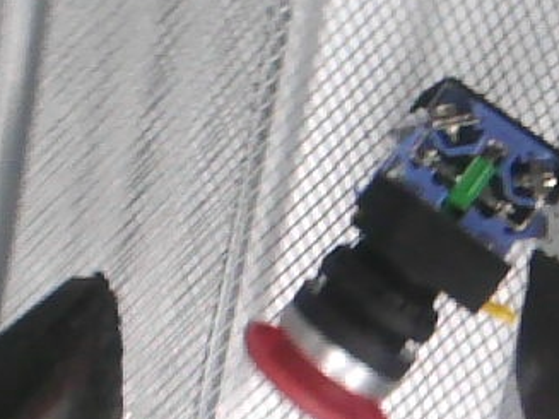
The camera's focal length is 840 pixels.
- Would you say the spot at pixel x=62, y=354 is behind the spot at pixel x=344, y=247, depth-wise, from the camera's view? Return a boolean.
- False
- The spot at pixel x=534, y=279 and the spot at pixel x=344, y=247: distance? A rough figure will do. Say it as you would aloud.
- Three inches
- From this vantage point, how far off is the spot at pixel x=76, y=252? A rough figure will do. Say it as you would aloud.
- Twelve inches
